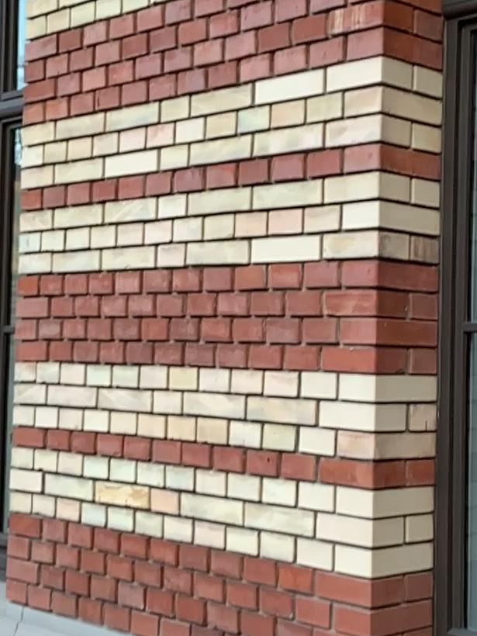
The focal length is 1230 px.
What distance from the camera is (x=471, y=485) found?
3.30 m

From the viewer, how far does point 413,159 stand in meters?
2.90

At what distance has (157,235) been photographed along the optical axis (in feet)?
11.7

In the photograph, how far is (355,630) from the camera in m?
2.98

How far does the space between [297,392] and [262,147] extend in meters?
0.65

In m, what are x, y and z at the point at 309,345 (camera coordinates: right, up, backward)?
(0.18, -0.07, -3.11)

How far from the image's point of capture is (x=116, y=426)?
3.67 m

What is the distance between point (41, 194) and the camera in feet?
13.2

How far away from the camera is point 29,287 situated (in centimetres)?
407

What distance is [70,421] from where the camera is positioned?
3.85m

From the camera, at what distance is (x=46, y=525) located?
392 cm

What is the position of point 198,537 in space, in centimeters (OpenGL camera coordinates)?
(-11, -60, -339)

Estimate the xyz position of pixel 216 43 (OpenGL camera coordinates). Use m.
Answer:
(-0.06, 0.76, -3.40)
